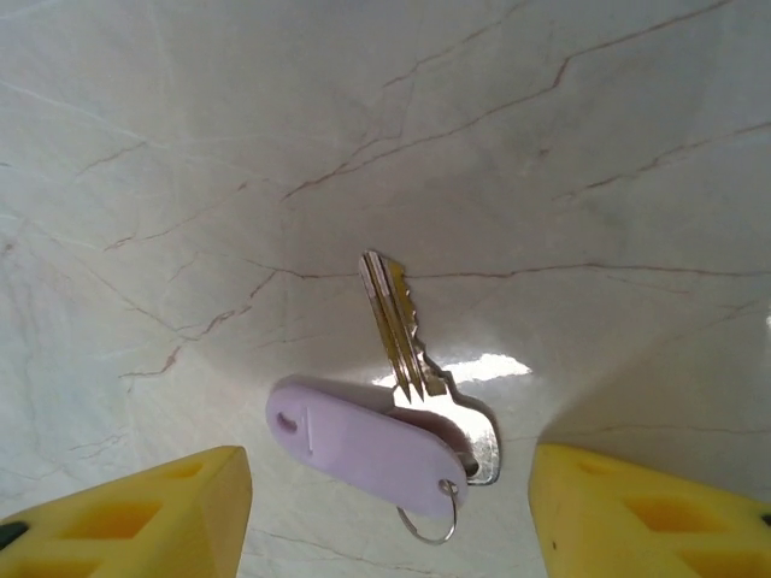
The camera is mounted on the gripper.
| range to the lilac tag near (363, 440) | 10.5 centimetres |
